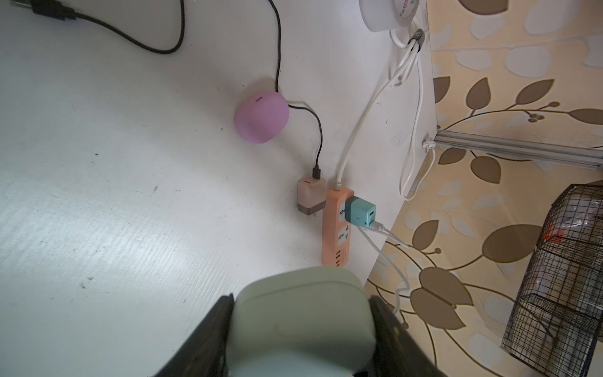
[request] Moving the pink pod at (262, 114) and the orange power strip at (336, 226) only sideways so that one eclipses the other as seen from the camera, which gets eclipsed, the pink pod at (262, 114) or the orange power strip at (336, 226)? Format: JSON
[reply] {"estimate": "the orange power strip"}
[request] Which of the pink pod at (262, 114) or the orange power strip at (336, 226) could the wrist camera touch with a longer straight move? Format: JSON
[reply] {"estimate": "the orange power strip"}
